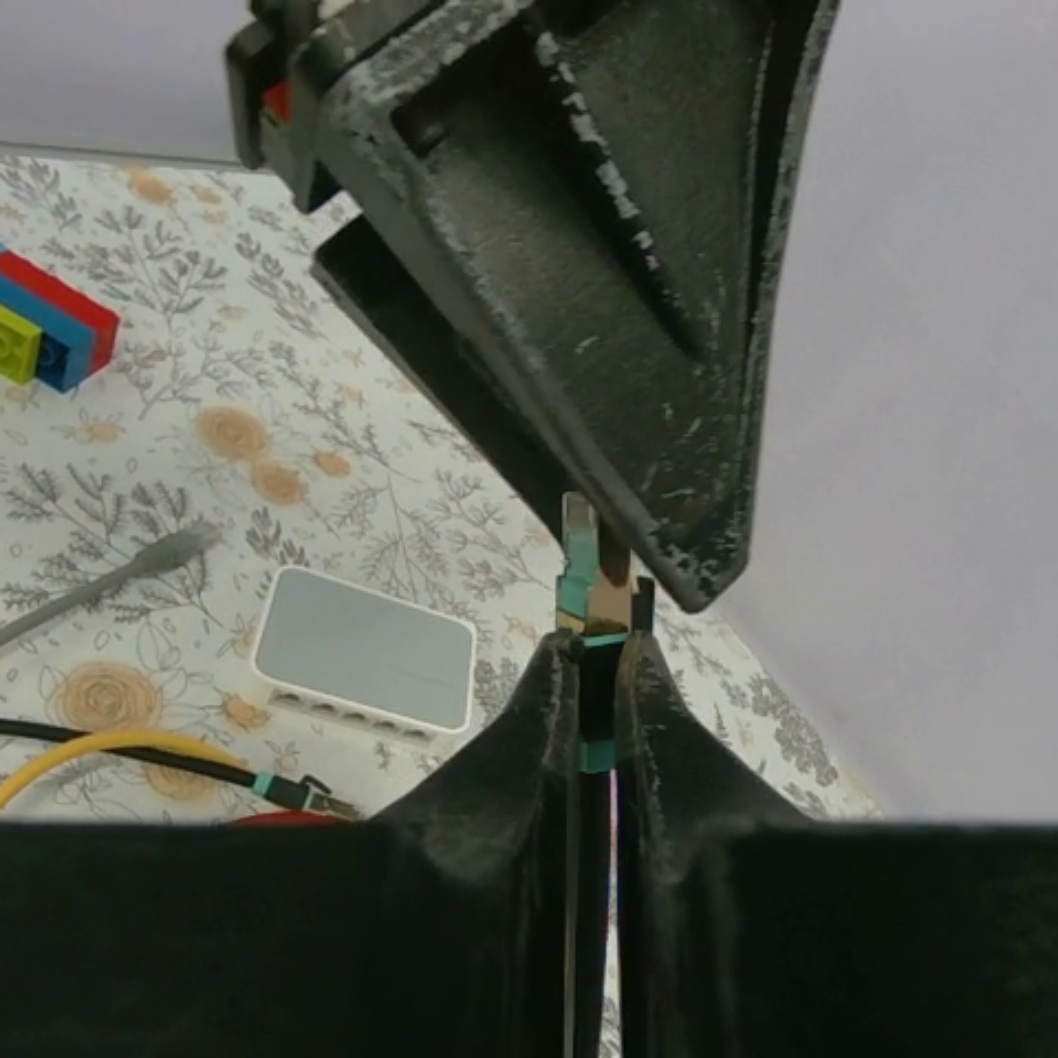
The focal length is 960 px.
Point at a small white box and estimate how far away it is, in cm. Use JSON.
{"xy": [362, 660], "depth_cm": 43.9}
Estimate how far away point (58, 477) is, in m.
0.447
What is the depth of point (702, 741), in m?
0.100
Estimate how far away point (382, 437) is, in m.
0.583
